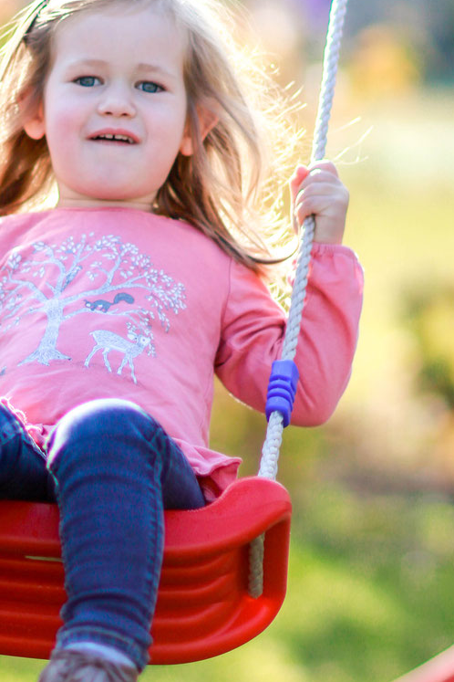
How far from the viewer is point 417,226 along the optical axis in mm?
22501

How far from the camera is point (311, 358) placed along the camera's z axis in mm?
4578

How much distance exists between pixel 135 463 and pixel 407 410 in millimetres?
10895

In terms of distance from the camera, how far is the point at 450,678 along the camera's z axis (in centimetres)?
749

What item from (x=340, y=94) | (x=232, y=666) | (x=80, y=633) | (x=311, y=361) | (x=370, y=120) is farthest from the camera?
(x=370, y=120)

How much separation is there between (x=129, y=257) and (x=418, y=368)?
9346 millimetres

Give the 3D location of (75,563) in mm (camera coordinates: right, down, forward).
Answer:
(-176, 257, 3883)

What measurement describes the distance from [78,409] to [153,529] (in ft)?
0.74

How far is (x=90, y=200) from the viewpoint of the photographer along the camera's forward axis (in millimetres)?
4784

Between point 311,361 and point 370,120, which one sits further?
point 370,120

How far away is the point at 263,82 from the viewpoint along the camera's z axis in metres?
5.27

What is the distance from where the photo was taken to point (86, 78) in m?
4.67

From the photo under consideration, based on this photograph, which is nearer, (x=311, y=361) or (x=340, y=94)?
(x=311, y=361)

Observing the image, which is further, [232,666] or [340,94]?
[340,94]

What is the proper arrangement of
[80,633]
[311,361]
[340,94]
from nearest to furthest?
[80,633]
[311,361]
[340,94]

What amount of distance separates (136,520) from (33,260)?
87cm

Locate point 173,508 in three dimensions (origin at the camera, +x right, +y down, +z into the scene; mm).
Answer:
(-68, 212, 4272)

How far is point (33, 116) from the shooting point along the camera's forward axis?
4869 mm

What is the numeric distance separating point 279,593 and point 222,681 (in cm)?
707

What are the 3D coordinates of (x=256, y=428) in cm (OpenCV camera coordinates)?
(11, 33, 1272)

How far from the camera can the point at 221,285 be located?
186 inches

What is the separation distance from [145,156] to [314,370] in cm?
38

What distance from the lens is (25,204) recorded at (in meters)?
5.07
